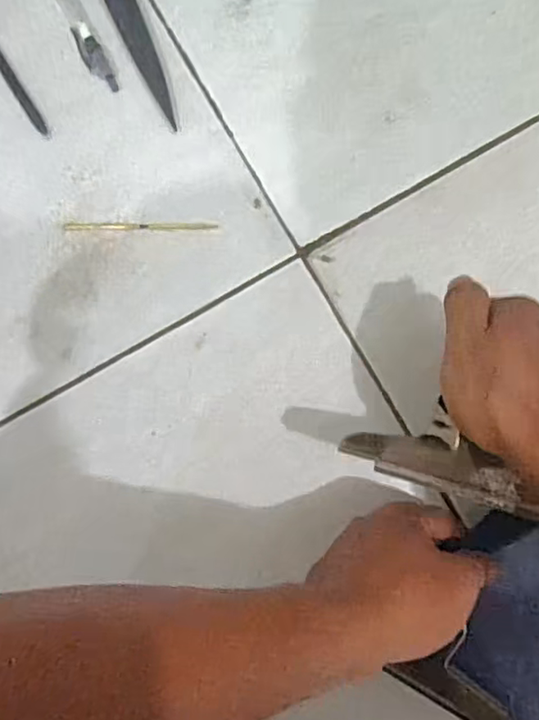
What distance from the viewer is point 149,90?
1.353 ft

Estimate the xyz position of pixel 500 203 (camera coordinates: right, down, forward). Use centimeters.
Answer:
(16.3, -11.0, 43.0)

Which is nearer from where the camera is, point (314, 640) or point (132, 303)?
point (314, 640)

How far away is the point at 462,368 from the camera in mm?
314

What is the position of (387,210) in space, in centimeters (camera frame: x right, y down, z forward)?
(8.2, -10.5, 42.6)

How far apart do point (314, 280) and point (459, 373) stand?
0.135 m

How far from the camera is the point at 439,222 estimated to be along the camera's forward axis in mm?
428

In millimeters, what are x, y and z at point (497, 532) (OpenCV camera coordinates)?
(143, 108, 381)

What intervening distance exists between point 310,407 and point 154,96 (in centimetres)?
23.7

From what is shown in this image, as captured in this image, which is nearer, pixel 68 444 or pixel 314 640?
pixel 314 640

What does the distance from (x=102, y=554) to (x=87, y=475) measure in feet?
0.163

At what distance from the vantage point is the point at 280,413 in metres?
0.405

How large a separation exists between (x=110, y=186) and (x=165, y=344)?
0.378ft

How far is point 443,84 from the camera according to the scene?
426 mm

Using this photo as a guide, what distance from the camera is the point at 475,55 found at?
0.429m

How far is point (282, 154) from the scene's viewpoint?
41.7cm

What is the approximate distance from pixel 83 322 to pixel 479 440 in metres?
0.263

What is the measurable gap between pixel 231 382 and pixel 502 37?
1.021ft

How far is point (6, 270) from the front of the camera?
1.346 feet

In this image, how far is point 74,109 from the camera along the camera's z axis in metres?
0.415
